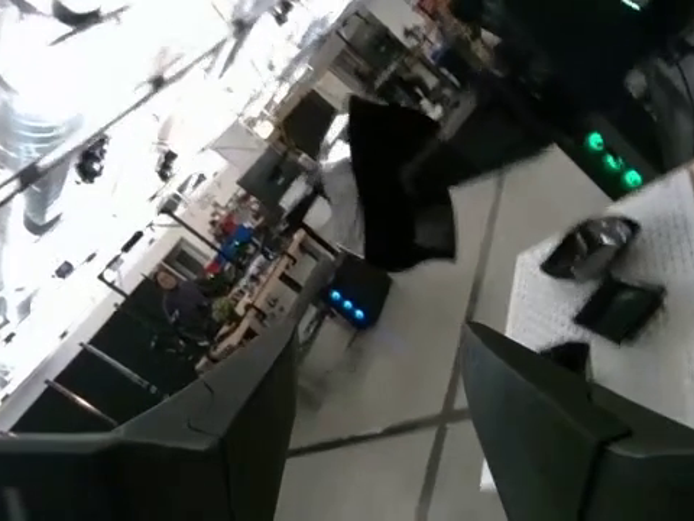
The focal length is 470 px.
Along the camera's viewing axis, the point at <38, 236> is 4.02 m out.
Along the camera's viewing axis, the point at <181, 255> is 3.99 m out.
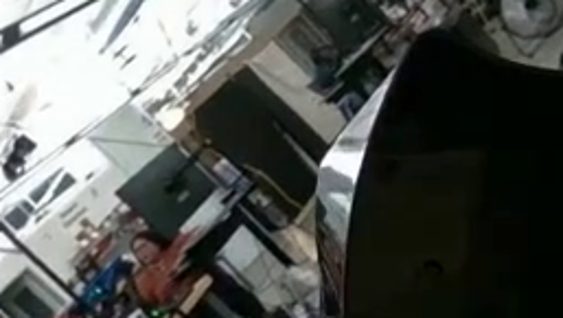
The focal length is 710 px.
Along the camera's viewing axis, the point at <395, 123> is 0.12 m out.
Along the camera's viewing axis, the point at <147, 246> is 3.88 m out.
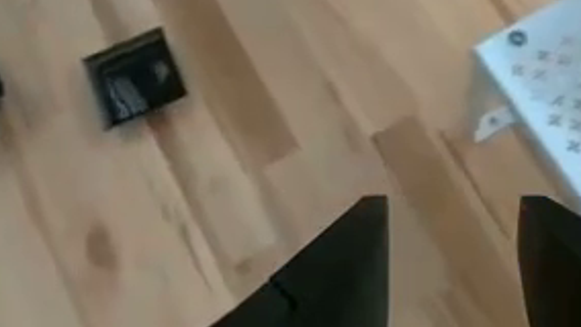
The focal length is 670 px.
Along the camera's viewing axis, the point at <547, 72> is 0.32 m out.
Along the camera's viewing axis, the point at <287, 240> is 0.47 m out.
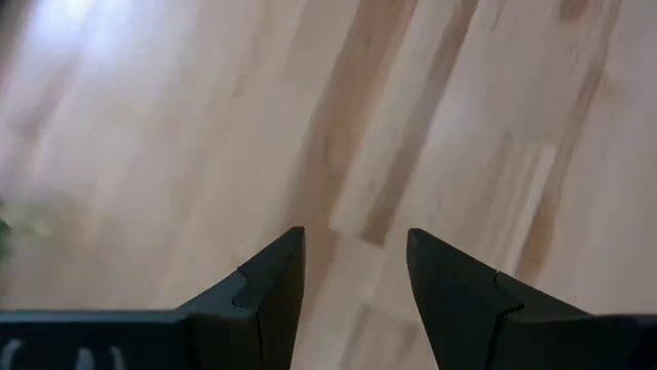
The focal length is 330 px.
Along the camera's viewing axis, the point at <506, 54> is 0.25 m out.
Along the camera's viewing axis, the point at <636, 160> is 0.23 m out.
